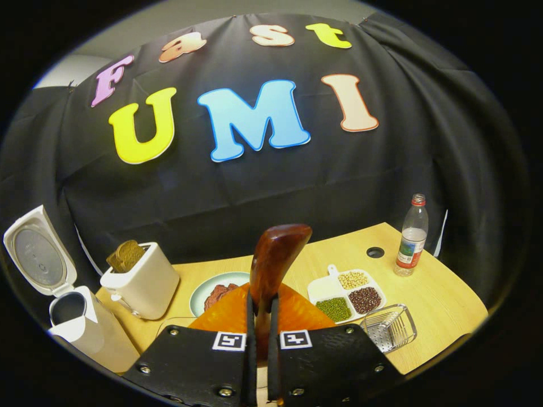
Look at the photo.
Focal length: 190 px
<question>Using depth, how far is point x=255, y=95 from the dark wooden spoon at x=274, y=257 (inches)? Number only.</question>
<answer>28.0</answer>
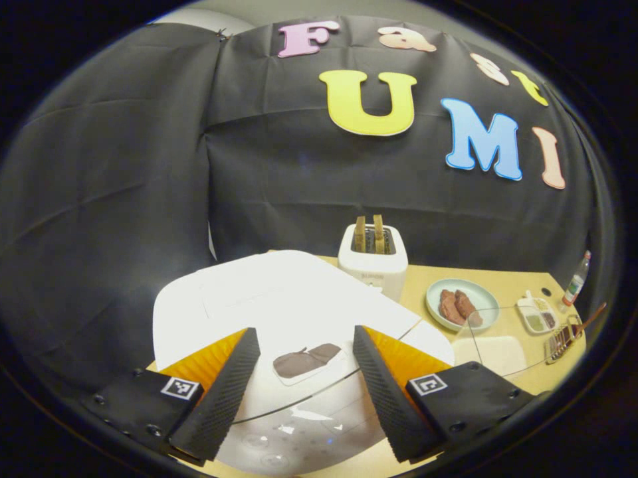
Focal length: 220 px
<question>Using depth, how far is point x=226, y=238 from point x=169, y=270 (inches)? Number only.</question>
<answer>12.5</answer>
